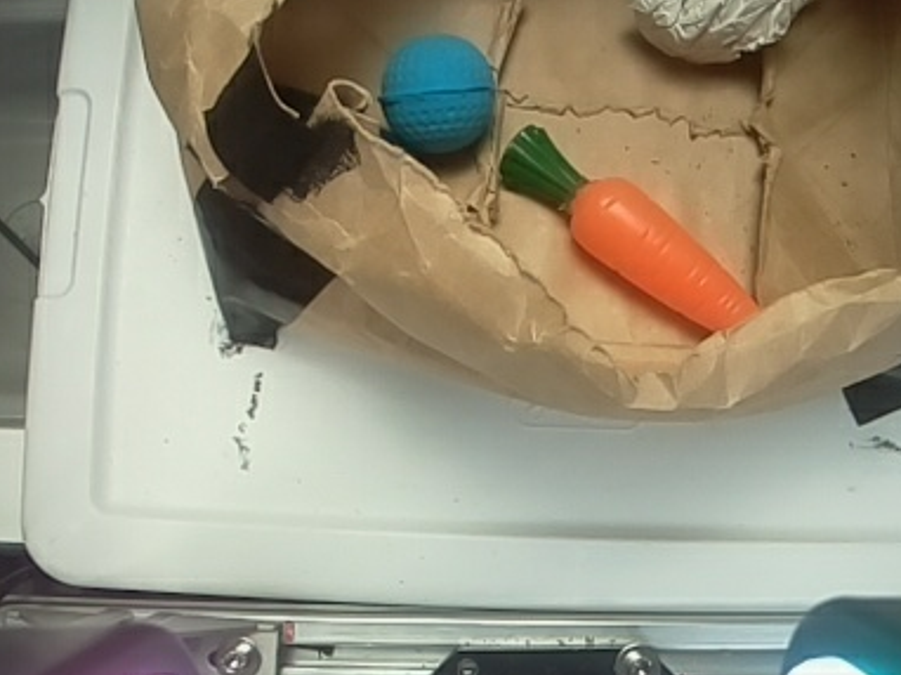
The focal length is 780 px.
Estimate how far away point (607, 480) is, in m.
0.280
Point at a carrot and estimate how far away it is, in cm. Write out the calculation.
Location: (619, 223)
Opposite edges: (604, 263), (652, 202)
Span in pixels = √((652 − 604)² + (263 − 202)²) = 78 px
True span ≈ 2.7 cm
Depth = focal length × true span ÷ span in pixels = 780 × 2.7 ÷ 78 = 27.0 cm
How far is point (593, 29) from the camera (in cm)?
29.8
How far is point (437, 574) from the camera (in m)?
0.278
